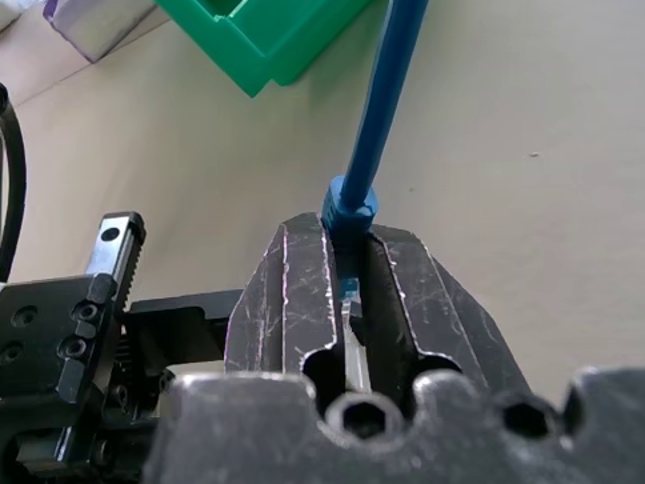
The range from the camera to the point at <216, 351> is 15.9 centimetres.
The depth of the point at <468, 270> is 15.3 centimetres.
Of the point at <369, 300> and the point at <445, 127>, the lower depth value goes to the point at <369, 300>.
